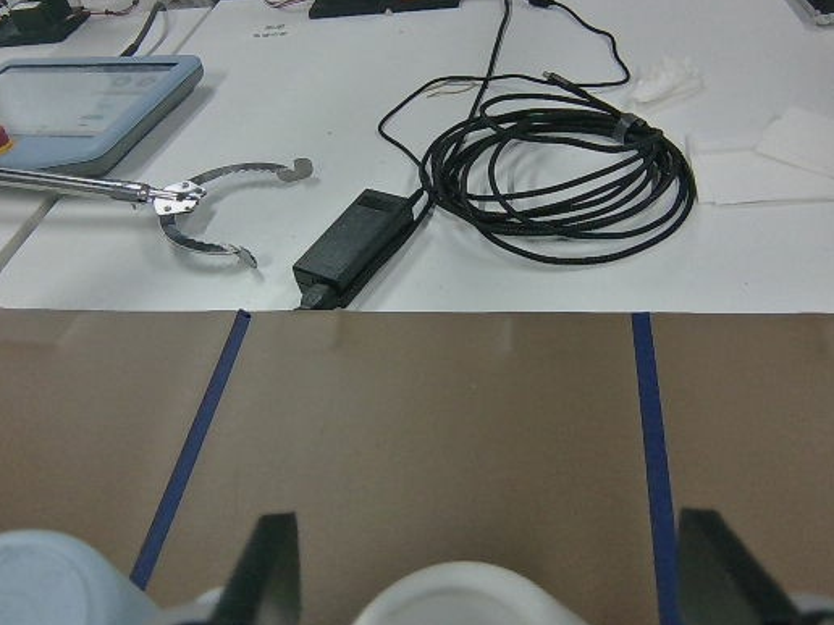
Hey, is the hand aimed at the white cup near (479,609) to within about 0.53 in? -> no
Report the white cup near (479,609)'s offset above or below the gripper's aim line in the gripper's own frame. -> 1.2 in down
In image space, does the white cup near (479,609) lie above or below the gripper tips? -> below
